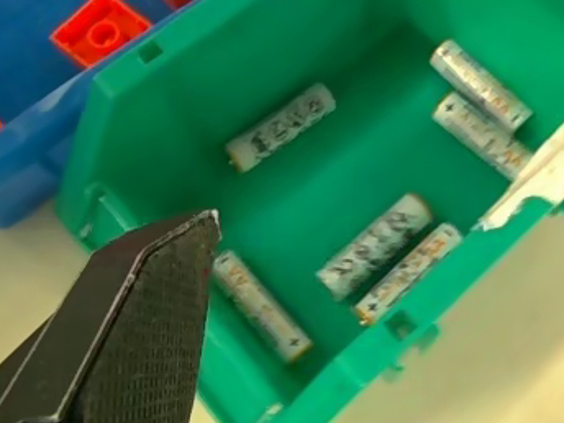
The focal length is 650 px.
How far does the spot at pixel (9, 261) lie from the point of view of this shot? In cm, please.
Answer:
24.6 centimetres.
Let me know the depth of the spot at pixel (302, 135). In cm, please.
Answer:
27.0 centimetres.
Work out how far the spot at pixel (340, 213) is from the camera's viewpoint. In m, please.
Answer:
0.258 metres.
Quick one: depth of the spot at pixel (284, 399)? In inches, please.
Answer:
7.8 inches.
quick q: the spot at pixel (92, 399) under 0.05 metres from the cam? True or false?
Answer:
False.
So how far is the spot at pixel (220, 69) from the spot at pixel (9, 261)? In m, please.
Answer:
0.105 metres.
